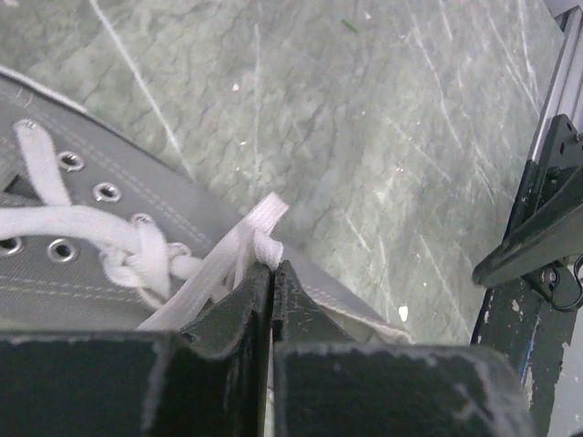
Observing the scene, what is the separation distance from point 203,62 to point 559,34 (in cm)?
46.1

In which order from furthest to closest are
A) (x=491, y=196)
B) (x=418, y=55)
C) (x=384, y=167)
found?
(x=491, y=196) > (x=418, y=55) > (x=384, y=167)

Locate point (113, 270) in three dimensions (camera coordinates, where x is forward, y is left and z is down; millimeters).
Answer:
(129, 59, 17)

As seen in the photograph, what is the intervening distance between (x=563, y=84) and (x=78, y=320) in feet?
1.74

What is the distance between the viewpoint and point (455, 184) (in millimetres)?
316

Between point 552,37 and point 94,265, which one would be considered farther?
point 552,37

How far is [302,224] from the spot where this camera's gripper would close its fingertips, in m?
0.09

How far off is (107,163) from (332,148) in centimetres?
14.8

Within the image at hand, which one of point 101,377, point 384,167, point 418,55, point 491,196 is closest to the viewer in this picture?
point 101,377

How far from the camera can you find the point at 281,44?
0.808 feet

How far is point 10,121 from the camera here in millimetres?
131

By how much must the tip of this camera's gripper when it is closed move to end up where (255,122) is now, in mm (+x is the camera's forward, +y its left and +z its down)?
(79, 15, -74)

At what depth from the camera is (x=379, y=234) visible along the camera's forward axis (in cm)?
26.6

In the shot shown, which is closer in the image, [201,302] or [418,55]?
[201,302]

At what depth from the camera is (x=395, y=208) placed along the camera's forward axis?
27.7cm

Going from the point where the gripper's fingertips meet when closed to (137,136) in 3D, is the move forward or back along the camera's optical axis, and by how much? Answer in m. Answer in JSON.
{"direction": "forward", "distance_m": 0.044}

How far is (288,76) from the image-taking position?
9.66 inches

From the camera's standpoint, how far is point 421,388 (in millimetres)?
32

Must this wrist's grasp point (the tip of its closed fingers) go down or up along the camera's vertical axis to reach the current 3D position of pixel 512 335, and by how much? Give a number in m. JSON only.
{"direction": "down", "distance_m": 0.080}

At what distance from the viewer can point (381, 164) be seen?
27.6 centimetres

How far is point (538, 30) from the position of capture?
1.431 ft

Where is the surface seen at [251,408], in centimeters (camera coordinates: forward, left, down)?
(7.1, 0.7, 3.5)

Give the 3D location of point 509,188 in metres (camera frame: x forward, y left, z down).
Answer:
(0.357, -0.199, -0.027)

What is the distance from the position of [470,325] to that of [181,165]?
0.24 meters

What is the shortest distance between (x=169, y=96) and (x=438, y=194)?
20.8 cm
